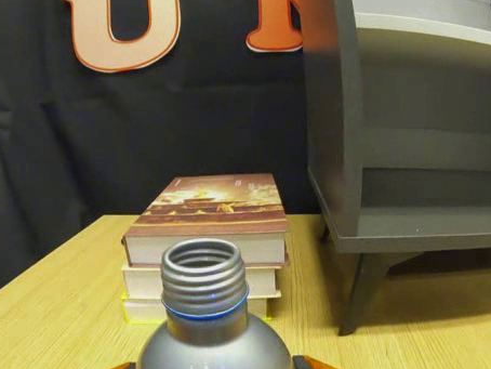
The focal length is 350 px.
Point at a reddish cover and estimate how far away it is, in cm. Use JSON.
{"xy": [228, 202], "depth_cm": 45.0}
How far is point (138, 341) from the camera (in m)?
0.354
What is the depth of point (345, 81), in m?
0.245
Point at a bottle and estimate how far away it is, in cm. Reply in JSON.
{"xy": [213, 367], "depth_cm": 10.3}
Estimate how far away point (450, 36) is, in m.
0.198
